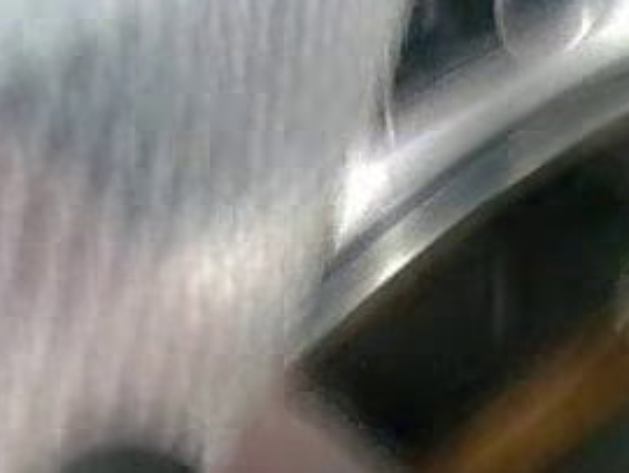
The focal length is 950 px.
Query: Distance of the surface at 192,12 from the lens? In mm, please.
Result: 164mm
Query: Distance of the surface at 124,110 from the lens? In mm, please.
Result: 156mm
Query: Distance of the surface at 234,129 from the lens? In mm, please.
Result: 187mm
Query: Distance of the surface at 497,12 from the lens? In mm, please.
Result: 384mm
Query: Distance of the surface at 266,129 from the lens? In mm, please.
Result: 199mm
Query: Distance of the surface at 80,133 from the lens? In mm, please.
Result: 147mm
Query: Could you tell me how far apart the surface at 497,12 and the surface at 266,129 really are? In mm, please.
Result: 214mm
